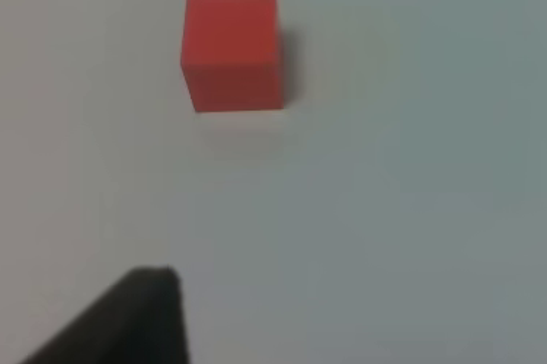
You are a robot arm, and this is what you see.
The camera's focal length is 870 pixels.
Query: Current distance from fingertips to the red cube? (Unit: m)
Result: 0.275 metres
